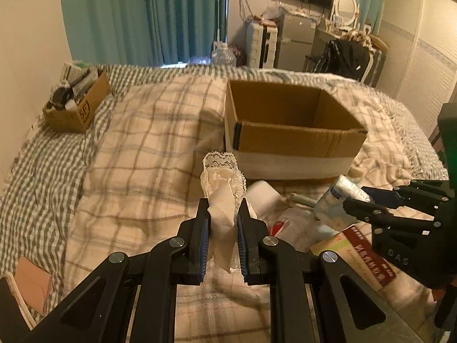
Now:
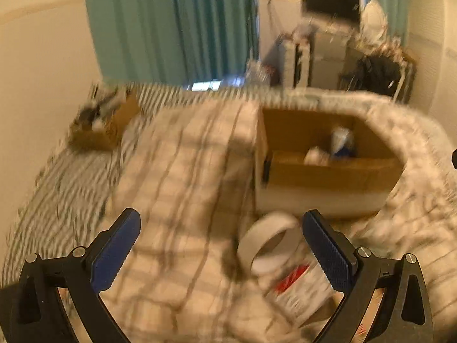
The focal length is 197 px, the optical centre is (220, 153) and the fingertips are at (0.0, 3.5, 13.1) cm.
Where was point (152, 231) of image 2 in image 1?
[133, 202]
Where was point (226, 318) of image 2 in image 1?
[213, 275]
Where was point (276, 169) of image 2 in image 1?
[247, 132]
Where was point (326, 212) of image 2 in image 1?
[293, 175]
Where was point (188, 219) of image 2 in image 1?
[166, 187]
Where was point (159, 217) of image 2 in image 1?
[138, 188]
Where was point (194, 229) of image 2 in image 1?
[173, 196]
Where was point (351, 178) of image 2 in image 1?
[315, 142]
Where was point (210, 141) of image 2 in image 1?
[182, 113]
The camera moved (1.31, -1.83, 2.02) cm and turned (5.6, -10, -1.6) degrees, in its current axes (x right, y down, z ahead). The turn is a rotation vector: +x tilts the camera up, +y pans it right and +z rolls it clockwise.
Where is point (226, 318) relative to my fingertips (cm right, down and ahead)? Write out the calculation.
In image 1: (213, 275)
Lens distortion: too large to triangulate
Depth by eye ≈ 13.8 cm
Right of the camera ≈ 0.5 cm
Down from the camera ≈ 15.7 cm
From the fingertips = (right, down, depth) - fingertips = (0.5, 15.7, 13.8) - (0.0, 3.5, 13.1) = (0.5, 12.2, 0.7) cm
Between the fingers? no
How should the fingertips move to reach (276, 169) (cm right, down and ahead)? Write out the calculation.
In image 1: (247, 132)
Lens distortion: small
Corrected for the turn = (247, 132) rotated by (-5.6, 10, 1.6) degrees = (283, 152)
Parallax in y = 152 - 169 = -17 px
Pixels from centre = 152 - 153 = -1 px
Depth = (focal length * move down - pixels from centre * move ahead) / parallax = (197 * (-1.83) - (-1) * 2.02) / (-17) = (-360.51 - (-2.02)) / (-17) = -358.49 / (-17) = 21.1 cm
Right of the camera ≈ 6.2 cm
Down from the camera ≈ 1.8 cm
From the fingertips = (right, down, depth) - fingertips = (6.2, 1.8, 21.1) - (0.0, 3.5, 13.1) = (6.2, -1.7, 8.0) cm
Between the fingers? no
